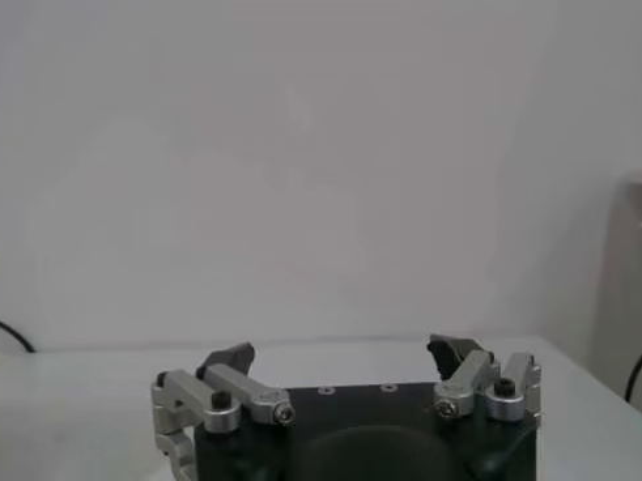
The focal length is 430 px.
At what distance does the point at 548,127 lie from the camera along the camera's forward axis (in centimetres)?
55.9

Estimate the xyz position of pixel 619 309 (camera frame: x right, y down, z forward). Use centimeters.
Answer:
(40.9, 9.4, 58.4)

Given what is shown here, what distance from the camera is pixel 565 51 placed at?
543mm

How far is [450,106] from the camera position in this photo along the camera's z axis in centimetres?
55.6

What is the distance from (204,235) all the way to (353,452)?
49.9 cm

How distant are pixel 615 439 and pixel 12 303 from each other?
2.412 ft

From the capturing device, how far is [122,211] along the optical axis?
584 mm

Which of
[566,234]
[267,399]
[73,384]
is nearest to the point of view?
[267,399]

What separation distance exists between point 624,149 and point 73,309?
0.781 m

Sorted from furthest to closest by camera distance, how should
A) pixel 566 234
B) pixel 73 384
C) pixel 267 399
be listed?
pixel 566 234 > pixel 73 384 > pixel 267 399

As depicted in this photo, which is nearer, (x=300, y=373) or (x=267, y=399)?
(x=267, y=399)

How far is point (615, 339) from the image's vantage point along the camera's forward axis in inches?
23.19

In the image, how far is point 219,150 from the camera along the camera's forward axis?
1.868ft

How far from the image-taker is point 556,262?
23.12 inches

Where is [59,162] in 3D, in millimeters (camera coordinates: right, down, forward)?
(-350, -104, 573)

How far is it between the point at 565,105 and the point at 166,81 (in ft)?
1.687

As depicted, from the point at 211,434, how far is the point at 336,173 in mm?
463

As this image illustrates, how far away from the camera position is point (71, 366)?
0.564 m

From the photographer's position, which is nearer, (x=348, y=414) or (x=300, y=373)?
(x=348, y=414)

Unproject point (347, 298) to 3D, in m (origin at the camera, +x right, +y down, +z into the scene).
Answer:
(0.037, 0.082, 0.602)

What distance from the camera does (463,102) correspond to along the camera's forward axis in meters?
0.556

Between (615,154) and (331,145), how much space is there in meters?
0.373
